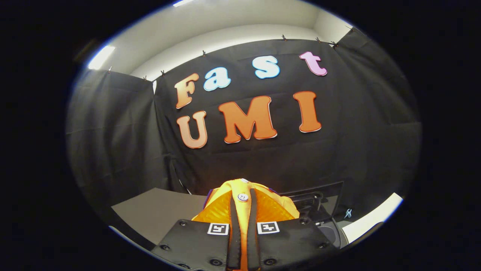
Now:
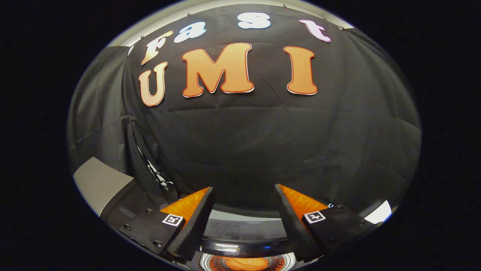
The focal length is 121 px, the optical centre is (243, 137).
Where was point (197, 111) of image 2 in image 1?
[237, 153]
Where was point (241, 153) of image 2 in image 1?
[273, 180]
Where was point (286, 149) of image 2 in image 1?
[304, 173]
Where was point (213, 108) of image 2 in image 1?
[249, 151]
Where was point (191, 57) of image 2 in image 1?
[227, 109]
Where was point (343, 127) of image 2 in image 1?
[345, 148]
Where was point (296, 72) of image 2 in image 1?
[304, 114]
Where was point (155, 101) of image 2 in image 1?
[198, 144]
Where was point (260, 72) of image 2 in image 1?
[280, 120]
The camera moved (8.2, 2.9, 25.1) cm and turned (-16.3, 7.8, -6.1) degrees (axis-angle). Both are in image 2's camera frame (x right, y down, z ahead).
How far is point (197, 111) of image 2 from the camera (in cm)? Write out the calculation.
Same point in image 1: (237, 153)
Lens distortion: too large to triangulate
Depth ≈ 60.1 cm
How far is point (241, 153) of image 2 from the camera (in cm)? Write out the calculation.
Same point in image 1: (273, 180)
Lens distortion: too large to triangulate
Depth ≈ 66.0 cm
